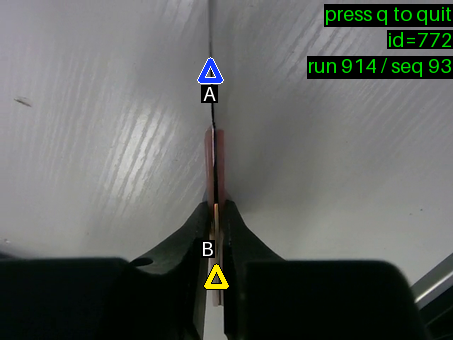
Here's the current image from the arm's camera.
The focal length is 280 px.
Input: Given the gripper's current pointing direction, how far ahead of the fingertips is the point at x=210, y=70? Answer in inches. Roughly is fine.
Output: 1
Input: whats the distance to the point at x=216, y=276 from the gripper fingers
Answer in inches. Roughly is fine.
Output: 2
